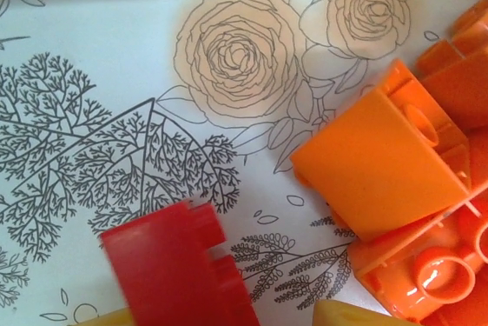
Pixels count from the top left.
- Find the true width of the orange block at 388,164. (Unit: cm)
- 3.7 centimeters wide.
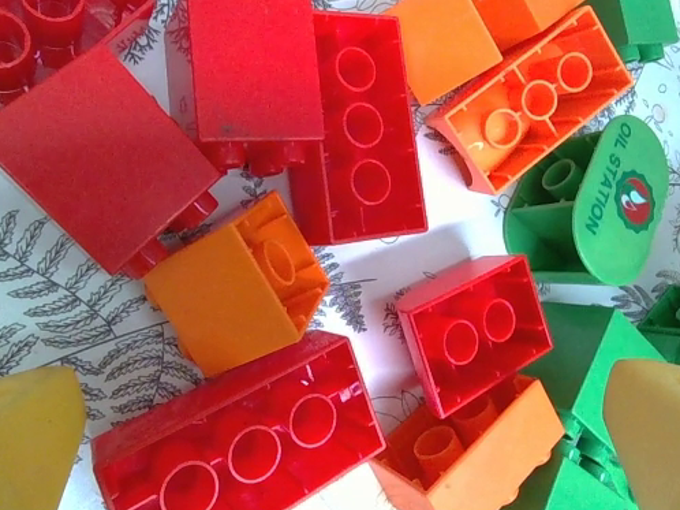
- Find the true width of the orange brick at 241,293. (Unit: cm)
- 4.1 centimeters wide.
